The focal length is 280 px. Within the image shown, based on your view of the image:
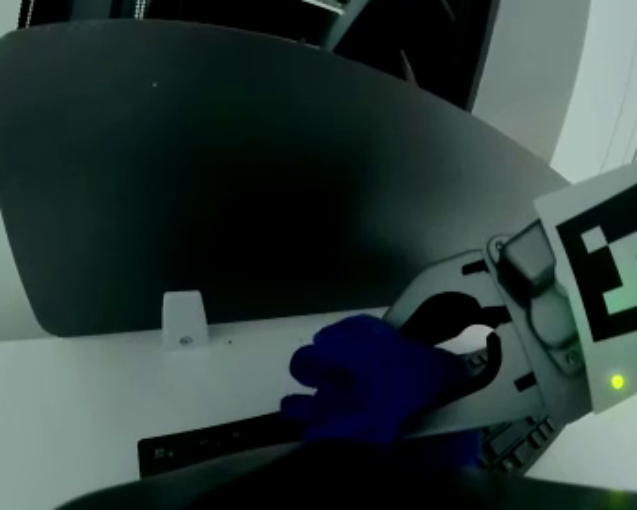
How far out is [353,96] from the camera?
207 mm

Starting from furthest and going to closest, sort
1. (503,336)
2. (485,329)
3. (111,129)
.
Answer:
(485,329), (111,129), (503,336)

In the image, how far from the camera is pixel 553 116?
44.8 centimetres

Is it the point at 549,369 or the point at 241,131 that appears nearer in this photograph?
the point at 549,369

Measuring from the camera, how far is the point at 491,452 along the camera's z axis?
0.164 metres

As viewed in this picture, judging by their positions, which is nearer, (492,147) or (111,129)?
(111,129)

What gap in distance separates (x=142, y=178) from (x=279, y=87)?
0.369ft

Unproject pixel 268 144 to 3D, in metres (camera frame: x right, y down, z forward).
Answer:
(-0.036, -0.082, 0.201)

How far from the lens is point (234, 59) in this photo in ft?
0.539

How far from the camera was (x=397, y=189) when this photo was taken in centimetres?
26.7

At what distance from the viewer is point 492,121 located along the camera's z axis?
0.573m

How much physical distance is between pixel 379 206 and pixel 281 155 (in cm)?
10.9

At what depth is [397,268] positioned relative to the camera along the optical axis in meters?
0.327

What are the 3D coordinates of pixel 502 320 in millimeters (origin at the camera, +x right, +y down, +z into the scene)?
(105, 34, 137)

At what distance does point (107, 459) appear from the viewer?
13.1 cm

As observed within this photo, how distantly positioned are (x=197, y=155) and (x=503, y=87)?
70.1 cm

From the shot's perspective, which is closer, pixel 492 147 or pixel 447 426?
pixel 447 426

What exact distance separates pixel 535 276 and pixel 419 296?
2.88 inches

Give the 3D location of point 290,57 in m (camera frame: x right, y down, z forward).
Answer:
(-0.019, -0.137, 0.177)

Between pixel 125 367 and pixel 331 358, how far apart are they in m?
0.193

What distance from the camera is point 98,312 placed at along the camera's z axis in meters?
0.198

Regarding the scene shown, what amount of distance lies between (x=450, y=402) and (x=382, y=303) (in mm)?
224

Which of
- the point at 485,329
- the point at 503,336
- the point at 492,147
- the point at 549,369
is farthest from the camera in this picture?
the point at 485,329
